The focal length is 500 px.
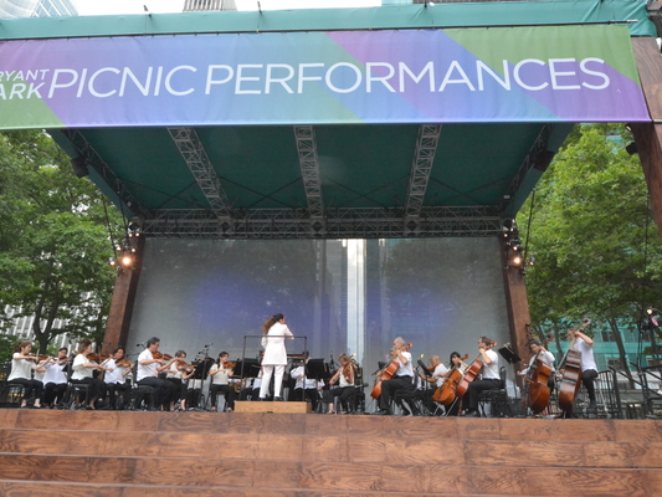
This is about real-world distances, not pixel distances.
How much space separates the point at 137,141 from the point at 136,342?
716cm

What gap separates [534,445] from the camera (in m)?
6.54

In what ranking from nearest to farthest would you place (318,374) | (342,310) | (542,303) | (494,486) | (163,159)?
(494,486) → (318,374) → (163,159) → (342,310) → (542,303)

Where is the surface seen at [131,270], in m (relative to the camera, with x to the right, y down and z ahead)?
(-6.70, 0.73, 16.63)

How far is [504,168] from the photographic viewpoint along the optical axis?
1396 cm

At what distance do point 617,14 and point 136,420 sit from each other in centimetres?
1034

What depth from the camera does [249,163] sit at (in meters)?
14.0

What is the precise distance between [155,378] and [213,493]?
15.0ft

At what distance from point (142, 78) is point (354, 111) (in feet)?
12.3

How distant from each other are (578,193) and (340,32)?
13.1 m

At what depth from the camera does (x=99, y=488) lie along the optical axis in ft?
18.9

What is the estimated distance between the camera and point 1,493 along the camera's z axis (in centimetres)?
573

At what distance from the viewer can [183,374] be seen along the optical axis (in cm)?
1107

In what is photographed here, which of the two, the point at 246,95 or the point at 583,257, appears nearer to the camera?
the point at 246,95

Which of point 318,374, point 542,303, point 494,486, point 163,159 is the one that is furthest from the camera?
point 542,303

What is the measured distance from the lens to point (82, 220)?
21.8m

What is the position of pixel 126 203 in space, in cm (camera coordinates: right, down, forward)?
(-657, -146, 1590)

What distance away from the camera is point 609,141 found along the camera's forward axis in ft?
62.9

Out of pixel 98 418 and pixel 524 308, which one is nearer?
pixel 98 418

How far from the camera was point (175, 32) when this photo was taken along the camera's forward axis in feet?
29.2

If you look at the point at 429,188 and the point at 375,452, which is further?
the point at 429,188

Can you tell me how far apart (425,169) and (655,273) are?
8.51m

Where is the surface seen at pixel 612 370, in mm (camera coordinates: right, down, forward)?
(5145, 2231, 9111)
